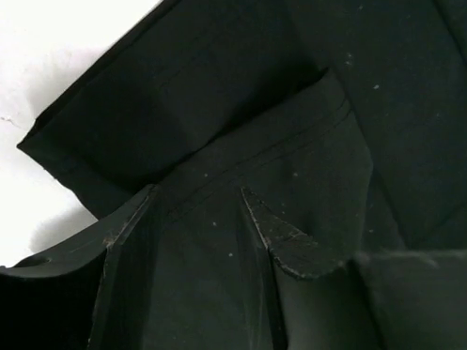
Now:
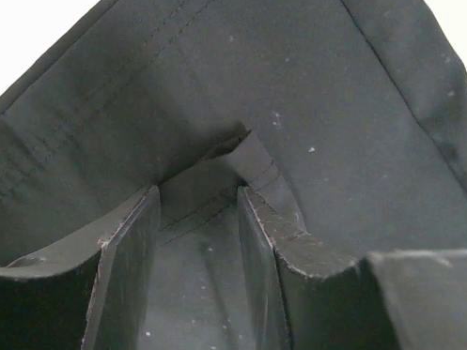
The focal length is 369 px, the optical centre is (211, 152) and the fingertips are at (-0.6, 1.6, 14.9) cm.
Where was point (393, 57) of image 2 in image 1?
[449, 6]
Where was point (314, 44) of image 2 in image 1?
out of view
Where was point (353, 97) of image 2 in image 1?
[414, 41]
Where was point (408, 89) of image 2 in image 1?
[460, 34]
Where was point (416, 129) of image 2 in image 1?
[466, 72]
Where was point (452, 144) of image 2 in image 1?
out of view
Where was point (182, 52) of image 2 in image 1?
out of view
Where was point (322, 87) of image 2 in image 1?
[388, 32]
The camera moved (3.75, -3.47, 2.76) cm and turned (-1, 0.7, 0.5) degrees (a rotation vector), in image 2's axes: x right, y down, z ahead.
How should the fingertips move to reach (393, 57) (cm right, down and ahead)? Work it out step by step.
In image 1: (449, 6)
Lens distortion: small
Without the rotation = (449, 6) rotated by (1, -0.7, -0.5) degrees = (443, -2)
Disparity in y = -2 − 57 = -59 px
Pixels from centre = -2 − 152 = -154 px
Depth = (focal length × move down − pixels from centre × move ahead) ÷ disparity = (369 × (-3.47) − (-154) × 2.76) ÷ (-59) = (-1280.43 − (-425.04)) ÷ (-59) = -855.39 ÷ (-59) = 14.5 cm
Right of the camera = (x − centre x) × depth ÷ focal length = (393 − 211) × 14.5 ÷ 369 = 7.2 cm
Down from the camera = (y − centre y) × depth ÷ focal length = (57 − 152) × 14.5 ÷ 369 = -3.7 cm
Offset = (right, down, depth) − fingertips = (7.2, -3.7, 14.5) − (-0.6, 1.6, 14.9) = (7.8, -5.3, -0.4) cm
If I closed now, would that point be between the fingertips? no
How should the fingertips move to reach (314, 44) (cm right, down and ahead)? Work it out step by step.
In image 1: out of view, so can't triangulate
Depth by eye ≈ 13.6 cm
Right of the camera = (x − centre x) × depth ÷ focal length = (314 − 211) × 13.6 ÷ 369 = 3.8 cm
Down from the camera = (y − centre y) × depth ÷ focal length = (44 − 152) × 13.6 ÷ 369 = -4.0 cm
Offset = (right, down, depth) − fingertips = (3.8, -4.0, 13.6) − (-0.6, 1.6, 14.9) = (4.4, -5.6, -1.3) cm
If I closed now, would that point be between the fingertips? no
